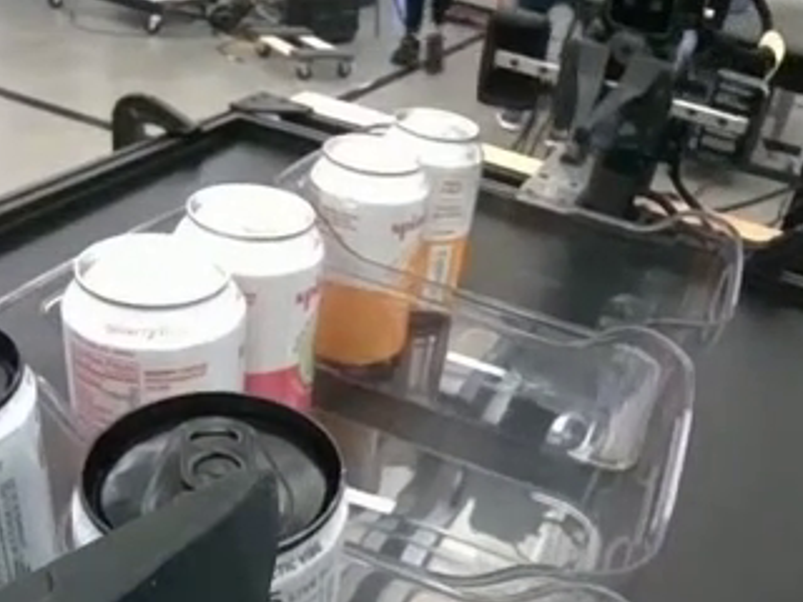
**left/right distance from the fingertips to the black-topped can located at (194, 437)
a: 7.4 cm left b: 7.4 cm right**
a: 7.4 cm left

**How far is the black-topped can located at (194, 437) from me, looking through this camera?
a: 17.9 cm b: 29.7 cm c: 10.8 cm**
a: 17.9 cm

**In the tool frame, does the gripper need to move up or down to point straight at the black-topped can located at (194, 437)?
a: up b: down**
b: down

